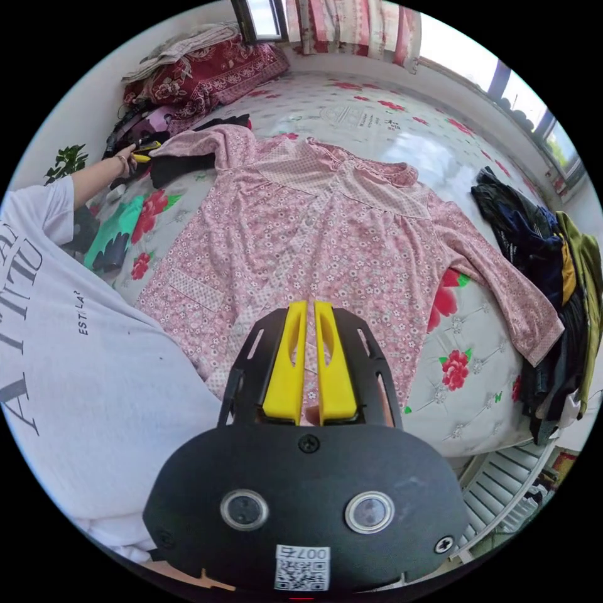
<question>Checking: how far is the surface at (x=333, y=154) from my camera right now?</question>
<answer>I'd estimate 30.8 centimeters.</answer>
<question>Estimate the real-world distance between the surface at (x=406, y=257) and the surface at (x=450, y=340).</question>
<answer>~16.9 centimeters</answer>
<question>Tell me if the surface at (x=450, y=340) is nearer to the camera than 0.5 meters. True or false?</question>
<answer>true</answer>
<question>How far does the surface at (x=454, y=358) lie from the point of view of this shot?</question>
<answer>It's roughly 23.8 centimeters from the lens.</answer>
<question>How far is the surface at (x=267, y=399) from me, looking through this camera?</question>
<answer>Close to 6.2 centimeters.</answer>
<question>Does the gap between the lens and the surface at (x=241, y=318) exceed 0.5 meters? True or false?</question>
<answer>false</answer>
